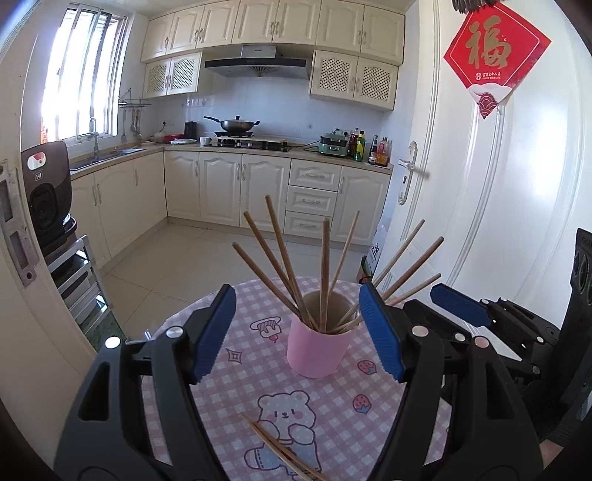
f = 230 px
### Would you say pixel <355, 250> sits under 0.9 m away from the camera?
no

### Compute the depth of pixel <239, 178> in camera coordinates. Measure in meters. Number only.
1.83

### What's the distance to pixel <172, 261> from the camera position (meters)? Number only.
1.53

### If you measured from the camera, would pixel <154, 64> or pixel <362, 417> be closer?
pixel <362, 417>

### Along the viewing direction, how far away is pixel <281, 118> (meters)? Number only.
2.08

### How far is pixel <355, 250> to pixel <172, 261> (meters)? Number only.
1.53

